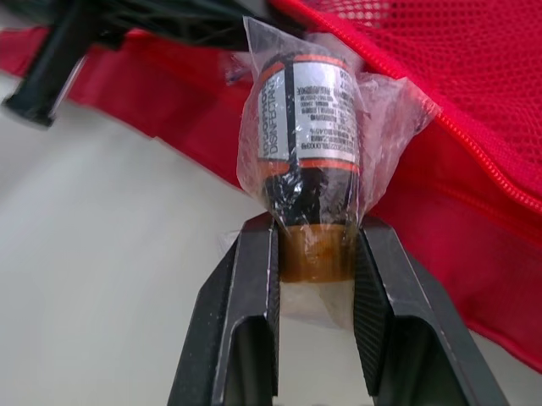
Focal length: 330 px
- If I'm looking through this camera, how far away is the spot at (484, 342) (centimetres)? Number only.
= 11.9
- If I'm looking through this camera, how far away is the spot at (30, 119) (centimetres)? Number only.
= 13.1
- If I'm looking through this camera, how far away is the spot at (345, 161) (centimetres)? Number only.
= 8.2
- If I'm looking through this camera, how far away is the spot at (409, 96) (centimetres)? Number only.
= 9.8
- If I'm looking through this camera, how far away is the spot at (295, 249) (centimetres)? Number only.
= 8.0
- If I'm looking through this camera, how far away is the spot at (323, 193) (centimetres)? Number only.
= 7.9
